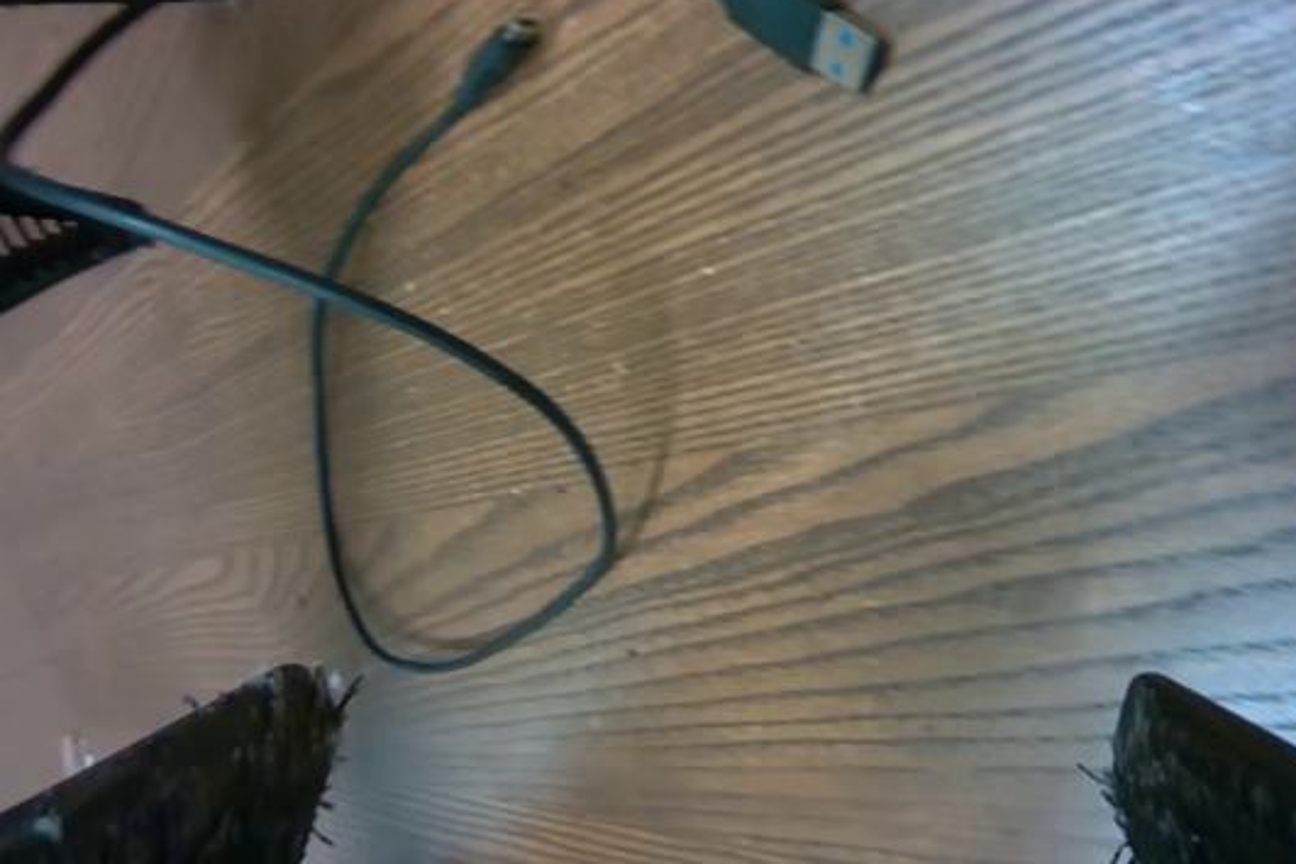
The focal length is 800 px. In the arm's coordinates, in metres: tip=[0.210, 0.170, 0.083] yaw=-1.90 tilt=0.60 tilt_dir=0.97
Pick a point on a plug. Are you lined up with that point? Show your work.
Plug: at (804, 37)
Where the gripper would land if it went straight down: (980, 482)
Error right in the picture ≈ -0.046 m
Error up in the picture ≈ 0.092 m
Picture right, in the arm's axes = (cos(yaw), sin(yaw)) = (cos(-1.90), sin(-1.90)) = (-0.323, -0.946)
Picture up, in the arm's axes = (-sin(yaw), cos(yaw)) = (0.946, -0.323)
Move = error right × picture right + error up × picture up = -0.046 × (-0.323, -0.946) + 0.092 × (0.946, -0.323) = (0.102, 0.014) m
New position = tip + move = (0.210, 0.170) + (0.102, 0.014) = (0.312, 0.184) m
Length of the move = √(0.102² + 0.014²) = 0.103 m
Lined up (within 0.02 m)? 0.103 ≥ 0.02, so no
